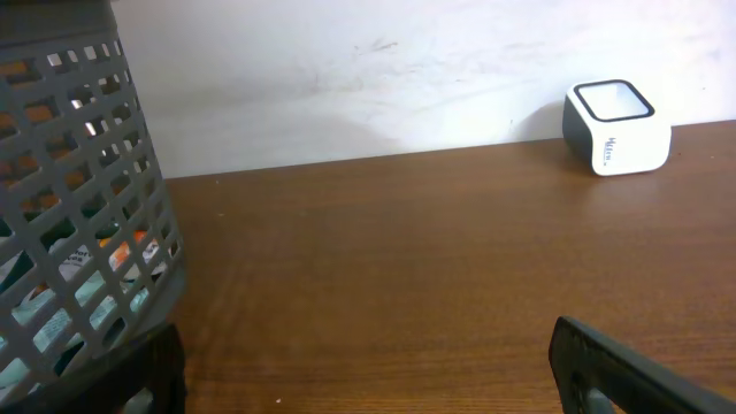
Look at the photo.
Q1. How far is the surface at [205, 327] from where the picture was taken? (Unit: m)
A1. 0.347 metres

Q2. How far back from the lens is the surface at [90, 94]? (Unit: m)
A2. 0.277 metres

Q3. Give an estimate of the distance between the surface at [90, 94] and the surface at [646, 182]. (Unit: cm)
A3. 57.2 centimetres

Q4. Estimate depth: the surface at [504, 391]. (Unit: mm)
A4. 253 millimetres

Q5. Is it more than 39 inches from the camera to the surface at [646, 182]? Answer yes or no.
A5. no

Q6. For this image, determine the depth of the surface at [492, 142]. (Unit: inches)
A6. 24.1 inches

